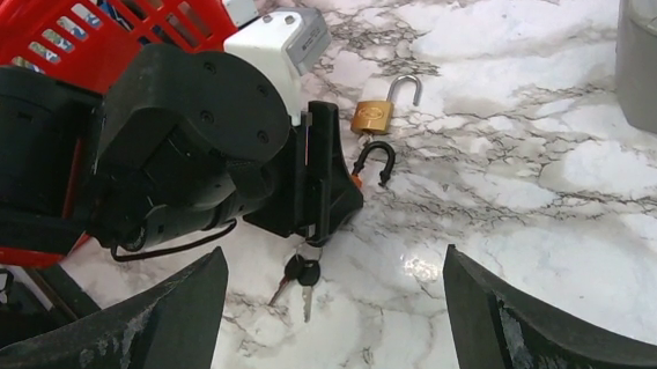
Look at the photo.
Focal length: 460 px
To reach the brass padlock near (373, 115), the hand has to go right.
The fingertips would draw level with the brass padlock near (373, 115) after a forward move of 26.1 cm.
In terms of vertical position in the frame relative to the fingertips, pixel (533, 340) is further down.
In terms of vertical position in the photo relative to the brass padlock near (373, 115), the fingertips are further down.
